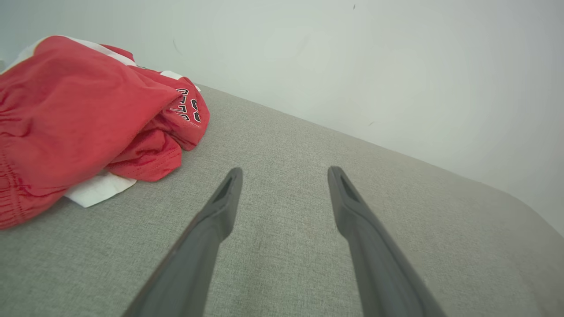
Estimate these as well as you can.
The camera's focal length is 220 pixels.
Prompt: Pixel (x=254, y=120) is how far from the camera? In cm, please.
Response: 38 centimetres.

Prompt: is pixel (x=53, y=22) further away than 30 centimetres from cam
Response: Yep.

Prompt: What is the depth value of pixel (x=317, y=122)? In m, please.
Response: 0.65 metres.

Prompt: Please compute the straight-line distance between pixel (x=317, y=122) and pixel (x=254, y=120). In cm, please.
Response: 32 centimetres.

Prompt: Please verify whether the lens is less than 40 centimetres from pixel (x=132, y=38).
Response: Nope.

